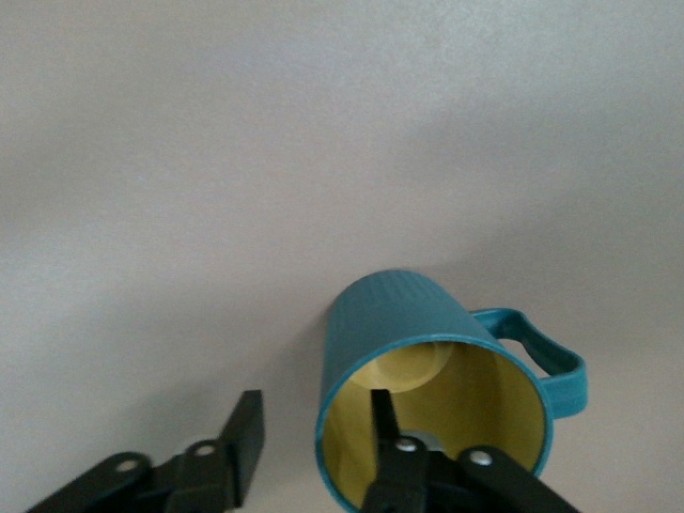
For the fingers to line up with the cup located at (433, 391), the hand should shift 5.7 centimetres right.
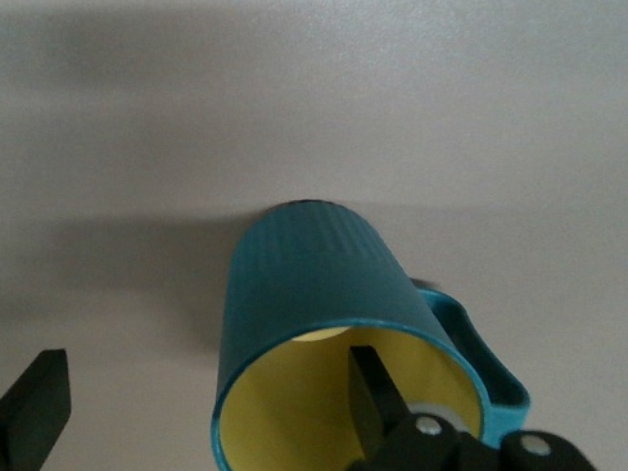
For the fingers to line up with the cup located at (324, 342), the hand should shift 4.8 centimetres right.
